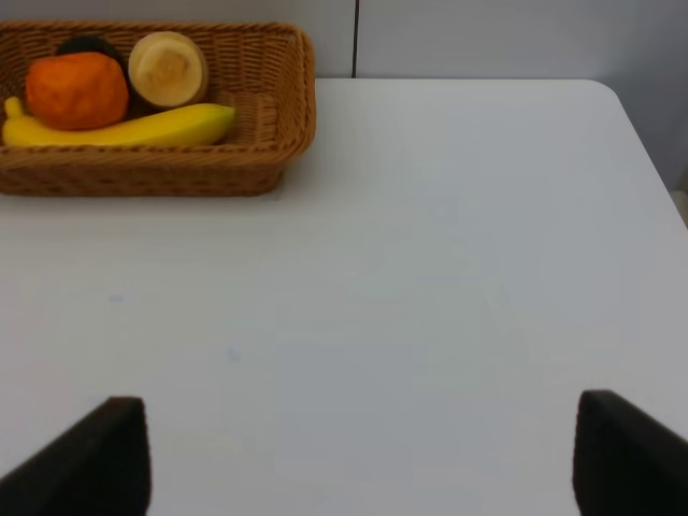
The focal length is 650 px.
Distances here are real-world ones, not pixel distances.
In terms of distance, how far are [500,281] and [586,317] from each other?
2.56 inches

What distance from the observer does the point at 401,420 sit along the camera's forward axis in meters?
0.411

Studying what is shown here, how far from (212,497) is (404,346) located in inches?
6.23

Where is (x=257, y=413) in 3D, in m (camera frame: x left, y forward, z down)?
(0.054, 0.413, 0.096)

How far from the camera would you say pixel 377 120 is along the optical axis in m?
0.619

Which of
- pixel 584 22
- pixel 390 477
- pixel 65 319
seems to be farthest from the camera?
pixel 584 22

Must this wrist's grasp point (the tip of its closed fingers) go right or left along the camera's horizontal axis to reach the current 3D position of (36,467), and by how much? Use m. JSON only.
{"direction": "left", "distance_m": 0.047}

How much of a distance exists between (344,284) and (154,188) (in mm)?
178

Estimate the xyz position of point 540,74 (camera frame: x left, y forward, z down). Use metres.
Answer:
(-0.198, 0.653, -0.188)

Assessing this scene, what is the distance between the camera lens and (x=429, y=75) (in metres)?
0.653

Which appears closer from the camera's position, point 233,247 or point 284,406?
point 284,406

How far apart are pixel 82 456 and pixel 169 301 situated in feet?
1.271

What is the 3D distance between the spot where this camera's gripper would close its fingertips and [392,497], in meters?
0.281

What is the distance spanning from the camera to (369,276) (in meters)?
0.489

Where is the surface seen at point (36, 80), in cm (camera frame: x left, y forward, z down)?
(24.6, 52.6, -14.7)

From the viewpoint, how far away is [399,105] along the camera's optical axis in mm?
636

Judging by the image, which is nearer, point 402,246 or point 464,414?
point 464,414

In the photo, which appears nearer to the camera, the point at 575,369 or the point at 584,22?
the point at 575,369

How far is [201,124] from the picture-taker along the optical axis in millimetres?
548

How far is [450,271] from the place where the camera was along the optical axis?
1.623 ft

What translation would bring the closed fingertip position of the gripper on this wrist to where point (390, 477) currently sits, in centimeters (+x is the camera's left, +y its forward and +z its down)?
(-2.4, 26.7, 9.7)

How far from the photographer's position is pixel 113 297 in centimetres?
47.3

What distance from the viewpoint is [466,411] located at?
1.367ft

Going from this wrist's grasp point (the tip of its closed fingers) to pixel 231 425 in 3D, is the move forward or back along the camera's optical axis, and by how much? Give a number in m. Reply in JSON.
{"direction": "forward", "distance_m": 0.287}

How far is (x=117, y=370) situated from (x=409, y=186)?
0.911 ft

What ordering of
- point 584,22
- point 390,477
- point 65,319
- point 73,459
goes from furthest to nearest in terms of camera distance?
point 584,22
point 65,319
point 390,477
point 73,459

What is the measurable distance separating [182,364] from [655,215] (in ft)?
1.294
